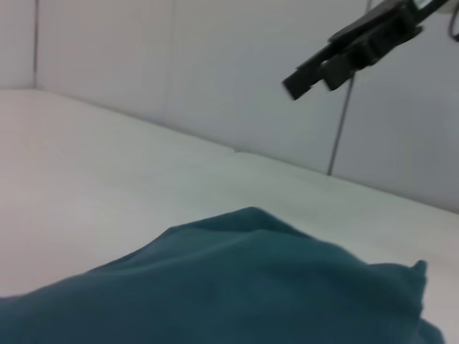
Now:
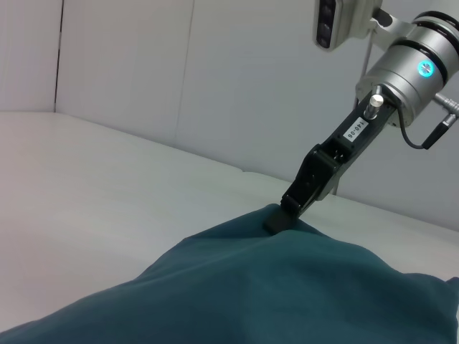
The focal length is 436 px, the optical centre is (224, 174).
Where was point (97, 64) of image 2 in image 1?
[78, 37]
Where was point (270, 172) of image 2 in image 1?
[263, 152]
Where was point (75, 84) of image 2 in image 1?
[56, 58]
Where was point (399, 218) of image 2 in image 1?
[396, 200]
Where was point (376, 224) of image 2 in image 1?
[374, 208]
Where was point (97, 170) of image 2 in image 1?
[82, 155]
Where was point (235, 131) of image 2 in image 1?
[226, 109]
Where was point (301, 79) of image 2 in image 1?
[295, 54]
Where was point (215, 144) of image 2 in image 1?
[205, 122]
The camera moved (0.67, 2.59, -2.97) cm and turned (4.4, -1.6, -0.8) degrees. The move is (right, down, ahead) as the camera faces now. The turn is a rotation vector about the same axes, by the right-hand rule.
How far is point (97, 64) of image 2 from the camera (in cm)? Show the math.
Same point in image 1: (78, 37)
Lens distortion: small
With the camera's turn undone = (78, 37) rotated by (-4.4, 1.6, 0.8) degrees = (96, 72)
Disparity in y = 72 − 64 = 8 px, too small to triangulate
Depth by eye ≈ 105.9 cm
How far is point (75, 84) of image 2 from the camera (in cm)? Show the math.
Same point in image 1: (56, 58)
Lens distortion: small
With the camera's turn undone = (56, 58) rotated by (-4.4, 1.6, 0.8) degrees = (74, 92)
Disparity in y = 92 − 84 = 8 px, too small to triangulate
Depth by eye ≈ 110.2 cm
